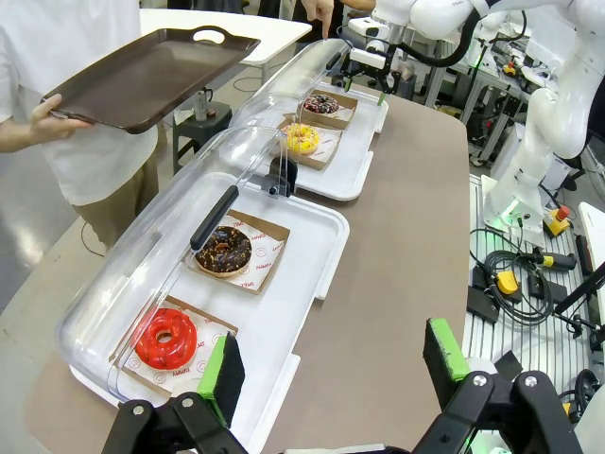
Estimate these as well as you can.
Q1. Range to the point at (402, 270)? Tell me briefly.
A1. Depth: 23.1 in.

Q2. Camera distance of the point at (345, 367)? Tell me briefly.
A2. The depth is 18.4 in.

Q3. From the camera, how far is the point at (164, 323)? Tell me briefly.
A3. I'd say 17.0 in.

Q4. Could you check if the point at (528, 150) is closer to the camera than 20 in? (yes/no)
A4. no

